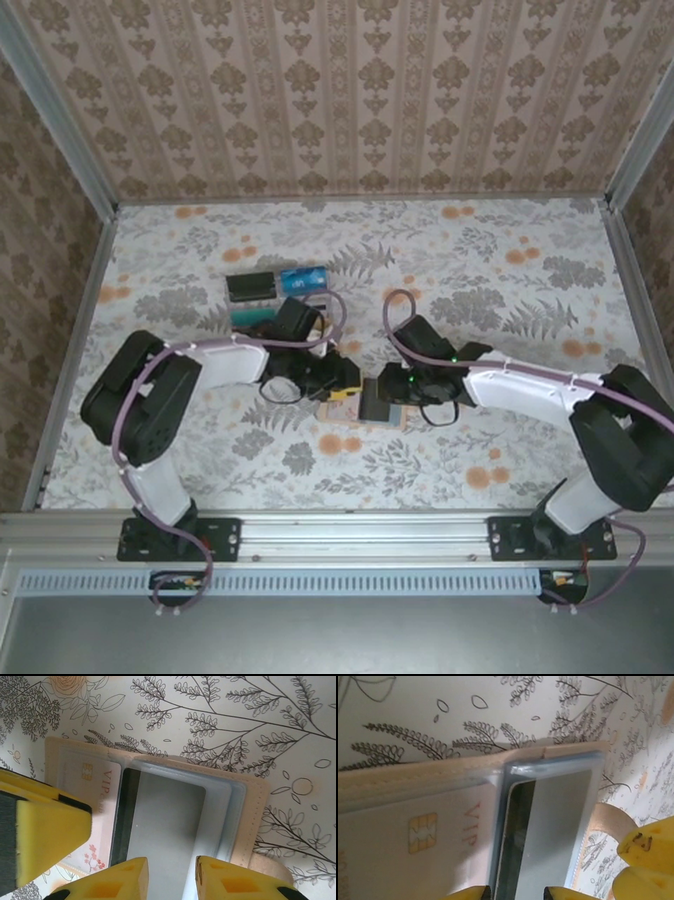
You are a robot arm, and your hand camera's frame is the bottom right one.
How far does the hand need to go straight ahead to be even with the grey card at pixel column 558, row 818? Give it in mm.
Roughly 50 mm ahead of the tips.

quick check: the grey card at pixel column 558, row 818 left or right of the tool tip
Looks like right.

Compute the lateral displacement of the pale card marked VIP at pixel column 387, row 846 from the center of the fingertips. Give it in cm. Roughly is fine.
3 cm to the left, roughly.

